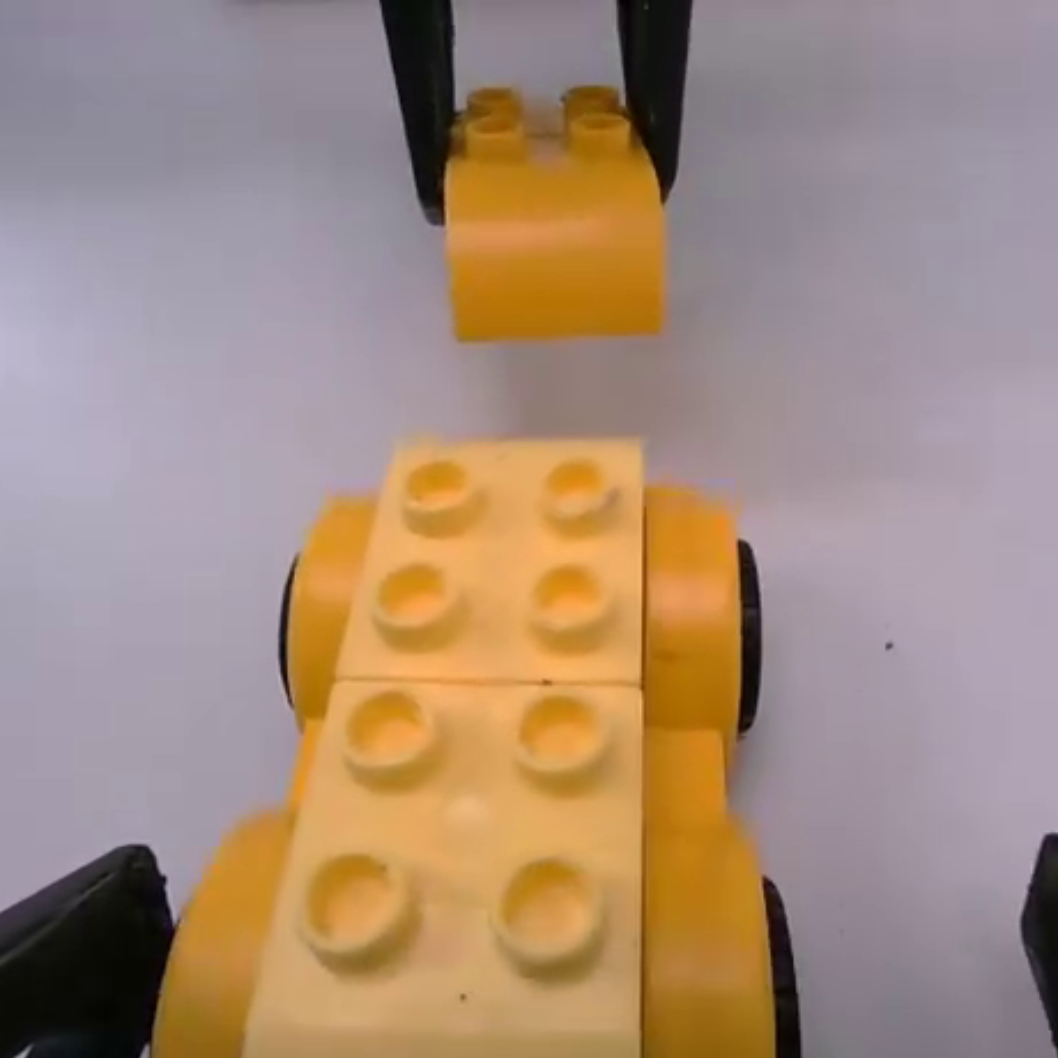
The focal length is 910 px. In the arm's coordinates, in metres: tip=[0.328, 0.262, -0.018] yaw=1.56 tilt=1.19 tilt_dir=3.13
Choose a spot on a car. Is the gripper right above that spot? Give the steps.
Car: at (477, 785)
Where the gripper would land: (598, 893)
Gap right in the image ≈ -0.011 m
Gap up in the image ≈ 0.003 m
Image right, in the arm's axes = (cos(yaw), sin(yaw)) = (cos(1.56), sin(1.56)) = (0.011, 1.000)
Image up, in the arm's axes = (-sin(yaw), cos(yaw)) = (-1.000, 0.011)
Move = gap right · image right + gap up · image up = -0.011 · (0.011, 1.000) + 0.003 · (-1.000, 0.011) = (-0.003, -0.011) m
Target = tip + move = (0.328, 0.262) + (-0.003, -0.011) = (0.325, 0.251) m
Length of the move = √((-0.003)² + (-0.011)²) = 0.011 m
Lined up (within 0.02 m)? 0.011 < 0.02, so yes
